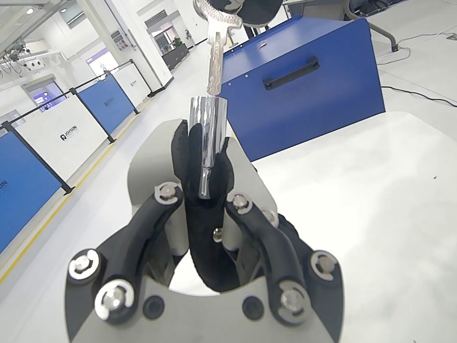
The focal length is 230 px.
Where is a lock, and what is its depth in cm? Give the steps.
Position in the image: (209, 136)
Edge pixels: (207, 94), (207, 197)
Apparent size = 197 - 94 = 103 px
Physical size ≈ 5.0 cm
Depth = focal length × physical size / apparent size = 230 × 5.0 / 103 = 11.2 cm
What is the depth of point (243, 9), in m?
0.124
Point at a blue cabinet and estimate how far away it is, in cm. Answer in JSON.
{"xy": [298, 82], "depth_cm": 60.2}
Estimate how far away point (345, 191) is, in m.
0.425
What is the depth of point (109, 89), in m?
4.891
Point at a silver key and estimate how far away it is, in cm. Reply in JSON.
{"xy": [216, 48], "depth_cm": 12.6}
